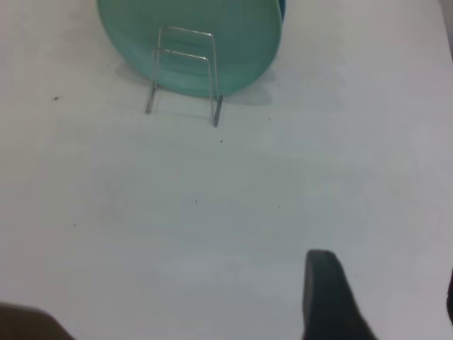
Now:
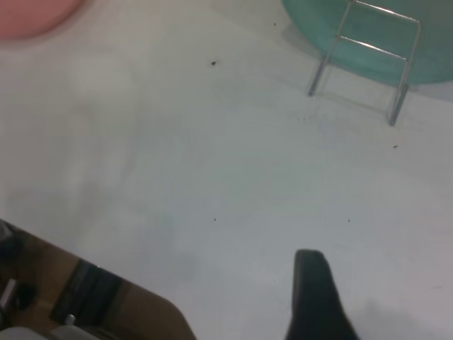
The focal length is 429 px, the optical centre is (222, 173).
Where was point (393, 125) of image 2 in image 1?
[216, 126]
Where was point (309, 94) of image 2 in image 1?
[146, 112]
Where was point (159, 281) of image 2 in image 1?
[25, 294]
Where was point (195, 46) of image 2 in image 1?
[36, 87]
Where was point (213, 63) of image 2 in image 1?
[55, 98]
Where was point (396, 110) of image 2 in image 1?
[217, 116]
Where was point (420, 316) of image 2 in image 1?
[266, 262]
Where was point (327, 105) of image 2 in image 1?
[162, 119]
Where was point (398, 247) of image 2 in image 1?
[238, 214]
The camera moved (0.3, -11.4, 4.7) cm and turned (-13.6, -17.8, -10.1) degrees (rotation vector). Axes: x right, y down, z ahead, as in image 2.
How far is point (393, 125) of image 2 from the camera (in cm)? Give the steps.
In image 1: (216, 126)
Lens distortion: small
Without the rotation = (216, 126) rotated by (13.6, 17.8, 10.1) degrees = (376, 25)
Shift in y = 25 - 125 = -100 px
Pixels from centre = 25 - 173 = -148 px
Depth = (focal length * move down - pixels from centre * move ahead) / shift = (429 * (-11.4) - (-148) * 4.7) / (-100) = (-4890.6 - (-695.6)) / (-100) = -4195 / (-100) = 42.0 cm
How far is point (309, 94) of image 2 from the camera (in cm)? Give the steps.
In image 1: (146, 112)
Lens distortion: small
Without the rotation = (146, 112) rotated by (13.6, 17.8, 10.1) degrees = (302, 1)
Shift in y = 1 - 94 = -93 px
Pixels from centre = 1 - 173 = -172 px
Depth = (focal length * move down - pixels from centre * move ahead) / shift = (429 * (-11.4) - (-172) * 4.7) / (-93) = (-4890.6 - (-808.4)) / (-93) = -4082.2 / (-93) = 43.9 cm
